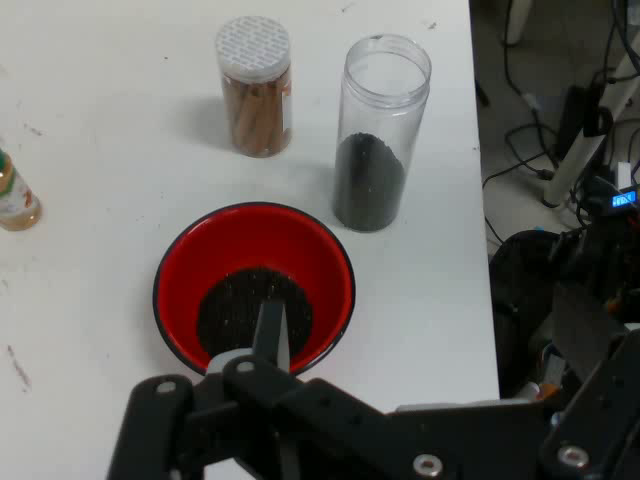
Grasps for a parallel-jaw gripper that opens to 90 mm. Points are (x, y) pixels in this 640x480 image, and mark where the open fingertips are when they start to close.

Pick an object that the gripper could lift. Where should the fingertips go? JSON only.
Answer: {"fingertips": [[327, 88], [438, 106]]}

